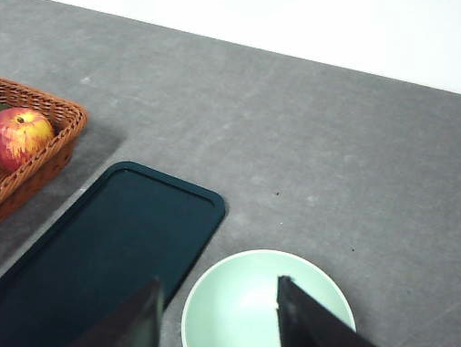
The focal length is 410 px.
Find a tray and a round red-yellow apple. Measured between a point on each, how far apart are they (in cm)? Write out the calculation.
Tray: pixel (140, 226), depth ~ 45.6 cm
Round red-yellow apple: pixel (21, 131), depth ~ 46.1 cm
Gap across the image ~ 16.9 cm
Depth gap = 46.1 - 45.6 = 0.5 cm
Distance = sqrt(gap across the image**2 + depth gap**2) = sqrt(16.9**2 + 0.5**2) = 16.9 cm
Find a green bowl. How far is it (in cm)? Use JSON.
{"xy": [231, 344], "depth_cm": 37.3}
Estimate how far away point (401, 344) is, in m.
0.37
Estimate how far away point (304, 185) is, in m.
0.49
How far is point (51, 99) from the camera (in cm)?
52.0
